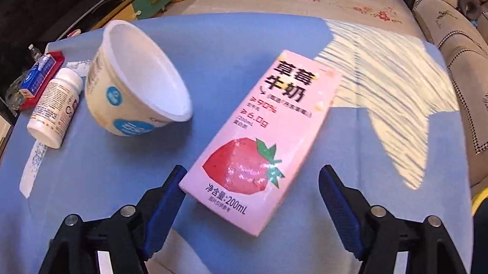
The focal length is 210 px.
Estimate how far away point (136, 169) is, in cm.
14.4
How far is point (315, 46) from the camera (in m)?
0.19
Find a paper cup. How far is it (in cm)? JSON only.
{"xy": [136, 92], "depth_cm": 10.6}
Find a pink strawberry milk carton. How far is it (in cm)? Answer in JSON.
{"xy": [244, 174], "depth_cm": 10.2}
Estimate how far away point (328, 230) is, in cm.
11.6
